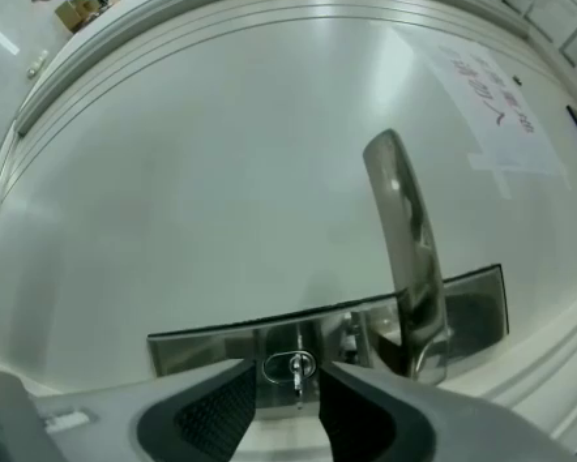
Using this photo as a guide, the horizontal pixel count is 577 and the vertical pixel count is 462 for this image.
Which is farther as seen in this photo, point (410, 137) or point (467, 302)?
point (410, 137)

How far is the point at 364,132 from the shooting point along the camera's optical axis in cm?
16.9

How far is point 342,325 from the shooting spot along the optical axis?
0.391ft

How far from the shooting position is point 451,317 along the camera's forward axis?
11.4 centimetres

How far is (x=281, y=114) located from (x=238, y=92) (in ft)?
0.22

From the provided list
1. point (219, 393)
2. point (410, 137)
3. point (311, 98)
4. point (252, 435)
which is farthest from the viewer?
point (311, 98)

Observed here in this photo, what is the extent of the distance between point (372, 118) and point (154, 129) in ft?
0.79

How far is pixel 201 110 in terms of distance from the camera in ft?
0.66

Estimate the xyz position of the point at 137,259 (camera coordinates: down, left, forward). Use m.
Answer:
(0.022, 0.140, 0.156)

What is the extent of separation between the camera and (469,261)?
12.8 centimetres

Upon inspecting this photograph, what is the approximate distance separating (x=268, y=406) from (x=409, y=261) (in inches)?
5.10

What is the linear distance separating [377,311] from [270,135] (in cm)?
17.2

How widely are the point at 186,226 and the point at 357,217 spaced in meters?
0.14

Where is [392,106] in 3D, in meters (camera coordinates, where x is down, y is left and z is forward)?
(-0.131, -0.105, 0.177)

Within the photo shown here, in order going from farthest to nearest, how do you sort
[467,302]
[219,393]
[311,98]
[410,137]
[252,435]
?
[311,98]
[410,137]
[467,302]
[252,435]
[219,393]

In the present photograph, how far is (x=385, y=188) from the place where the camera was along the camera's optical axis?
0.09 meters

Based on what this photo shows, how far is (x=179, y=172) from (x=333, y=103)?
165mm

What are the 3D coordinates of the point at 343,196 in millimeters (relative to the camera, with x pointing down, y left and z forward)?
(-28, -43, 153)

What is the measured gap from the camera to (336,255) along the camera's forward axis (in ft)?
0.46

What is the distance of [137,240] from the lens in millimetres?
162

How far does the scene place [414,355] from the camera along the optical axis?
71mm

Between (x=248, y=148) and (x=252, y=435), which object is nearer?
(x=252, y=435)

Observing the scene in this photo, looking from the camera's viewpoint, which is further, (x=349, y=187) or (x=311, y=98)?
(x=311, y=98)
